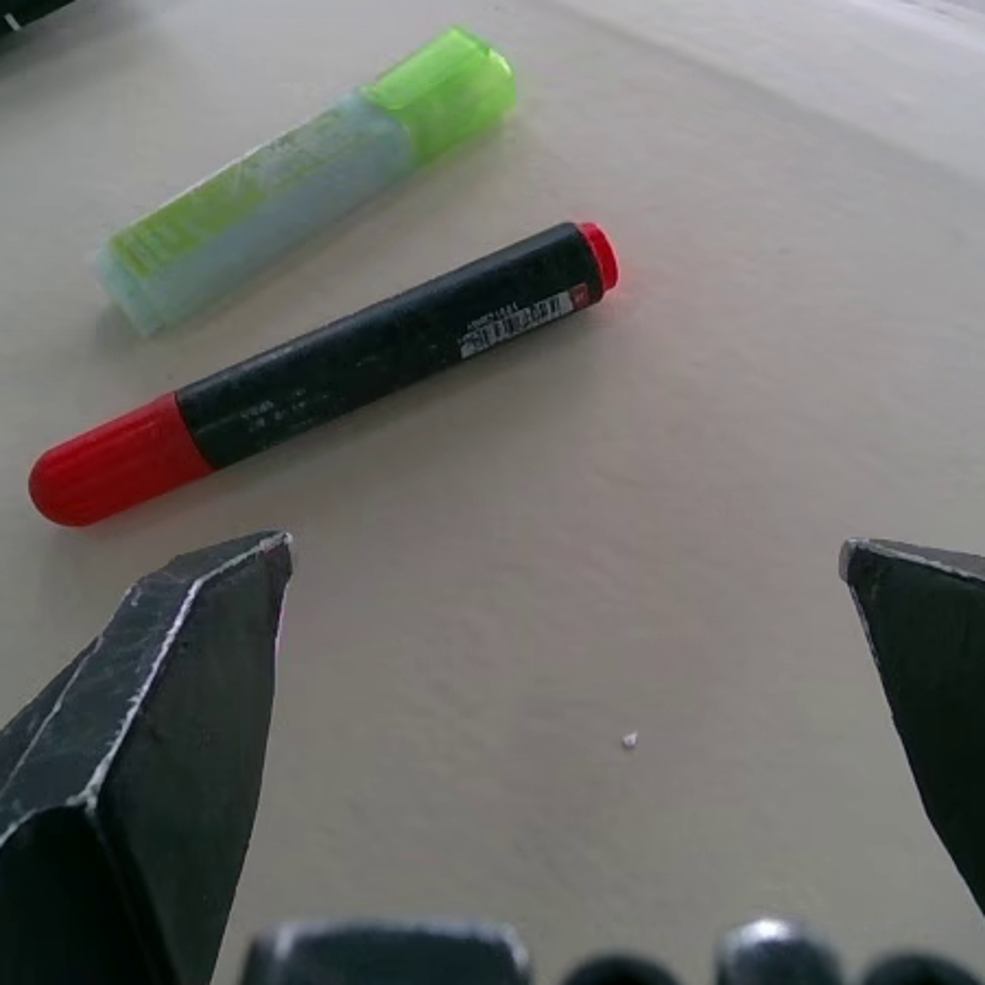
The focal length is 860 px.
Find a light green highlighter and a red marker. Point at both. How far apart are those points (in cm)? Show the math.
Light green highlighter: pixel (188, 254), depth ≈ 20.1 cm
Red marker: pixel (348, 363), depth ≈ 17.7 cm
Difference across the image ≈ 5.1 cm
Depth difference = 20.1 - 17.7 = 2.4 cm
Total distance = sqrt(difference across the image^2 + depth difference^2) = sqrt(5.1^2 + 2.4^2) = 5.6 cm
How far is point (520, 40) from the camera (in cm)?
24.1
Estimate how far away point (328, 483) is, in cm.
17.9
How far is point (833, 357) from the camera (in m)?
0.182
